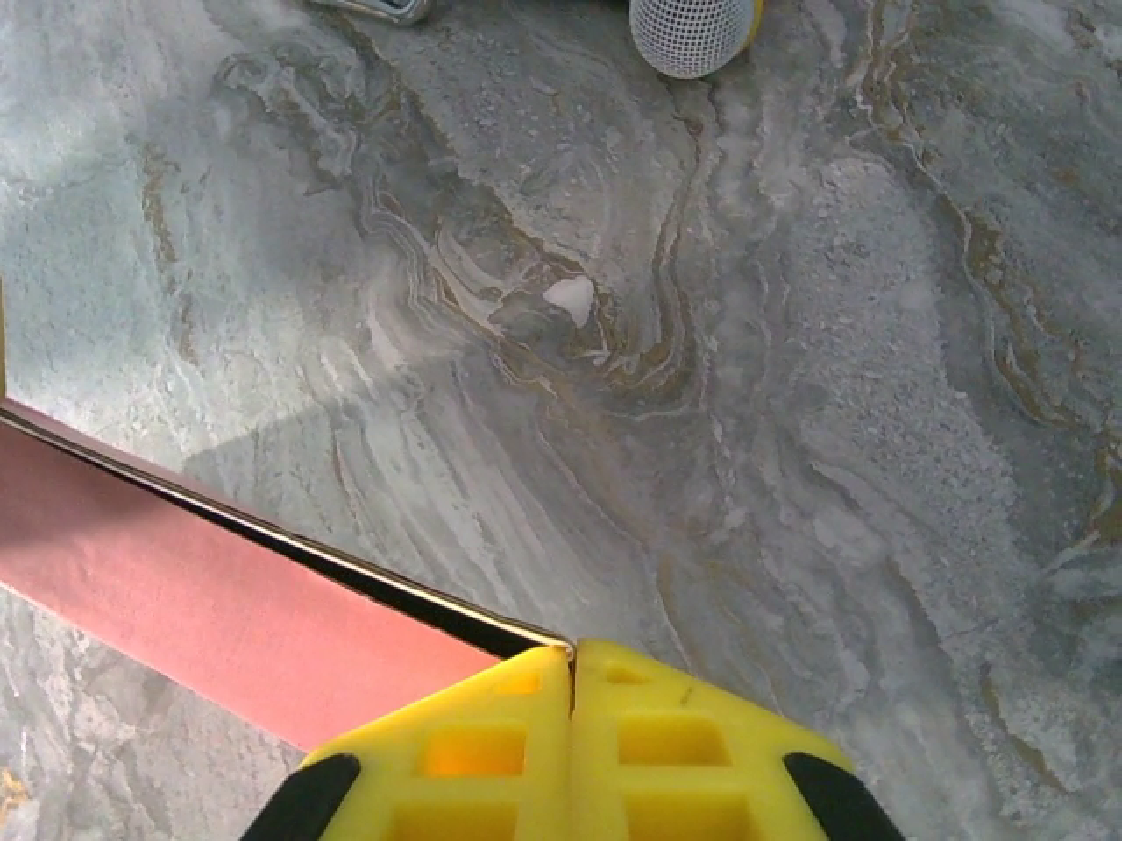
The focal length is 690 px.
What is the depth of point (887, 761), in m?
0.210
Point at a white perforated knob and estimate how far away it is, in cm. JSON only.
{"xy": [693, 27], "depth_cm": 25.4}
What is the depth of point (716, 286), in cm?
26.3
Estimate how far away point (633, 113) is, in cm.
29.1
